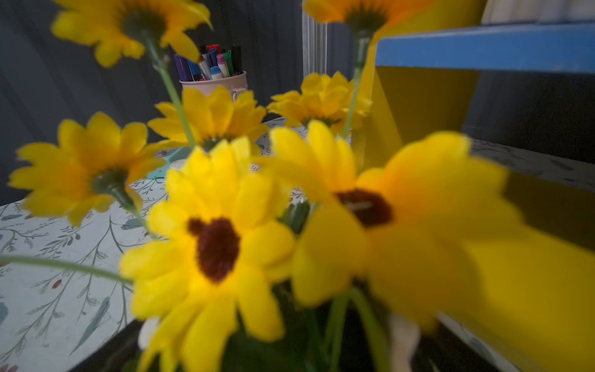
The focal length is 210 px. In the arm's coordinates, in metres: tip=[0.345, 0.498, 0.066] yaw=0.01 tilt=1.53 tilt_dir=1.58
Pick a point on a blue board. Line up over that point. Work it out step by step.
Blue board: pixel (465, 50)
Going straight down, the gripper lands at: (289, 301)
Error right in the image ≈ 0.091 m
Error up in the image ≈ 0.058 m
Image right, in the arm's axes = (cos(yaw), sin(yaw)) = (cos(0.01), sin(0.01)) = (1.000, 0.010)
Image up, in the arm's axes = (-sin(yaw), cos(yaw)) = (-0.010, 1.000)
Move = error right · image right + error up · image up = 0.091 · (1.000, 0.010) + 0.058 · (-0.010, 1.000) = (0.090, 0.059) m
New position = tip + move = (0.345, 0.498) + (0.090, 0.059) = (0.435, 0.557) m
Length of the move = √(0.090² + 0.059²) = 0.108 m
Already lined up (within 0.02 m)? 0.108 ≥ 0.02, so no
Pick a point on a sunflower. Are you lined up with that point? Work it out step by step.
Sunflower: pixel (118, 25)
Going straight down, the gripper lands at: (289, 301)
Error right in the image ≈ -0.060 m
Error up in the image ≈ 0.039 m
Image right, in the arm's axes = (cos(yaw), sin(yaw)) = (cos(0.01), sin(0.01)) = (1.000, 0.010)
Image up, in the arm's axes = (-sin(yaw), cos(yaw)) = (-0.010, 1.000)
Move = error right · image right + error up · image up = -0.060 · (1.000, 0.010) + 0.039 · (-0.010, 1.000) = (-0.060, 0.038) m
New position = tip + move = (0.345, 0.498) + (-0.060, 0.038) = (0.285, 0.536) m
Length of the move = √((-0.060)² + 0.038²) = 0.071 m
Lined up (within 0.02 m)? 0.071 ≥ 0.02, so no
